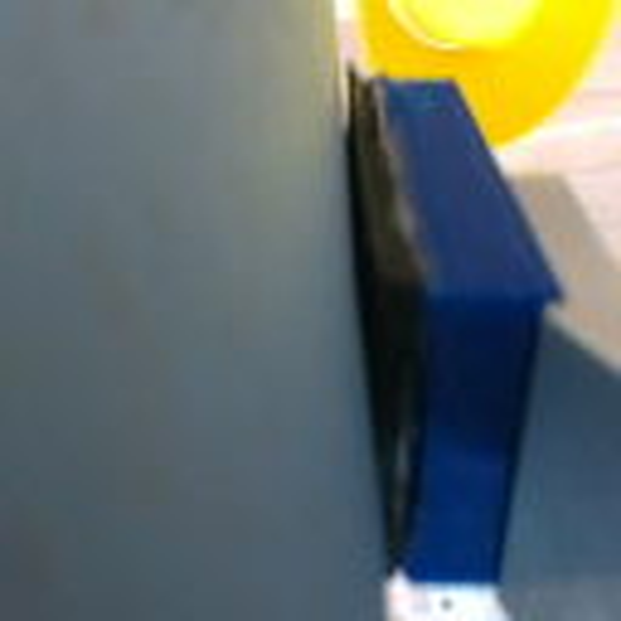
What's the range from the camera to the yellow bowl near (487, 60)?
Approximately 0.308m
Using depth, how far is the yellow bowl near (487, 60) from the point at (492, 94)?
Approximately 0.013m
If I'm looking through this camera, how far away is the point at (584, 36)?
Approximately 0.294m
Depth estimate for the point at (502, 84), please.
Approximately 0.306m
